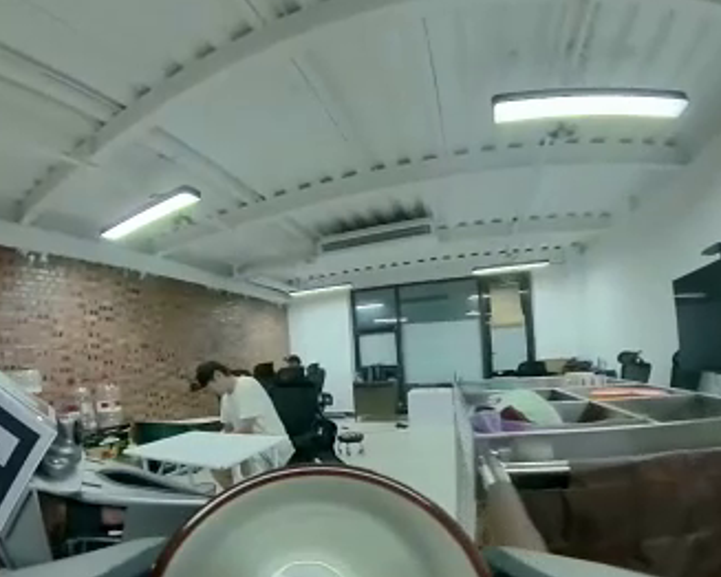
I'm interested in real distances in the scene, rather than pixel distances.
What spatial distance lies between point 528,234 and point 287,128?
134.15 inches

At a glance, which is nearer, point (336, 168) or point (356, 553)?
point (356, 553)

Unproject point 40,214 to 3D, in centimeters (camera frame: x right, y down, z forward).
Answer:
(-296.1, -91.8, 246.1)

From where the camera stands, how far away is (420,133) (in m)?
2.702

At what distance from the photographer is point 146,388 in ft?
11.041

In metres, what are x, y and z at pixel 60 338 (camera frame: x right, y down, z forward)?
(-2.923, 0.302, 2.541)

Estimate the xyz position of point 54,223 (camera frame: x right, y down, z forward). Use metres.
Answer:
(-2.989, -0.856, 2.656)

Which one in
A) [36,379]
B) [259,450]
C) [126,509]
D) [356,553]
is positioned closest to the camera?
[356,553]

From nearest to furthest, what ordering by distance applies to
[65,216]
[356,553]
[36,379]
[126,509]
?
[356,553], [126,509], [36,379], [65,216]

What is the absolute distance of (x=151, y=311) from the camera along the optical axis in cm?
371.4

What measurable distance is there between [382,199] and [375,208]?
0.219m

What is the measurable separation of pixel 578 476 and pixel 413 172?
3.079m

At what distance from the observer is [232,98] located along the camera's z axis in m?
2.108

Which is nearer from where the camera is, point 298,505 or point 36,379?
point 298,505

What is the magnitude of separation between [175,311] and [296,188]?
7.596 ft

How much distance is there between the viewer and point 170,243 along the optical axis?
150.18 inches

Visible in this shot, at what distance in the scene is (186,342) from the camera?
4.159 metres

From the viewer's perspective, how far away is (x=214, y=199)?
329.9cm

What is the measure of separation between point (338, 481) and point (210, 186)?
343.3cm

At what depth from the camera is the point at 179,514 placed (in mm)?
155

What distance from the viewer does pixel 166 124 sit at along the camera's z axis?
2.184 metres

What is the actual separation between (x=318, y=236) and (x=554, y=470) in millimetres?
4544

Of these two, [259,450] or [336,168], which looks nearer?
[259,450]
